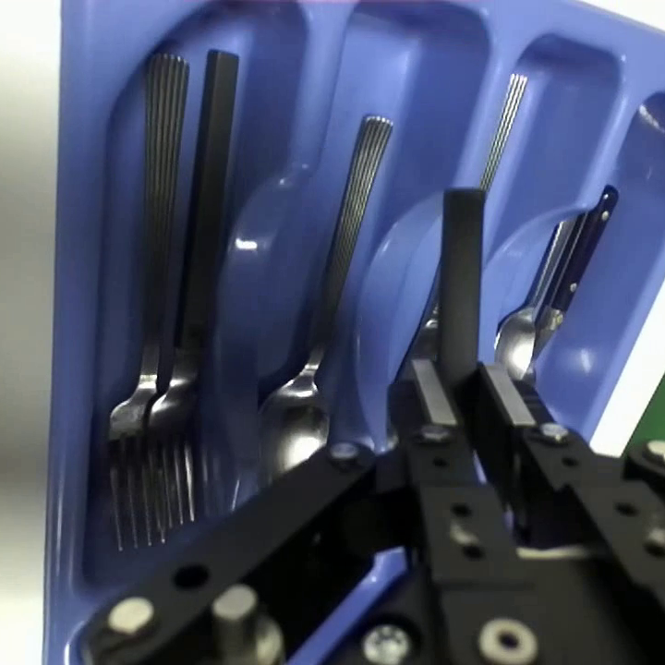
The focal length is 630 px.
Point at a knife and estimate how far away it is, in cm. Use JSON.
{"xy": [461, 276], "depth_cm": 16.2}
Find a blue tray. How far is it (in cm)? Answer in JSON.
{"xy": [74, 276], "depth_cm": 19.3}
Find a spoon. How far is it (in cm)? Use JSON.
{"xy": [296, 425], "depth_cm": 29.0}
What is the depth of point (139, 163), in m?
0.223
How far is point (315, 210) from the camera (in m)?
0.262
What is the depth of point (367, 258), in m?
0.279
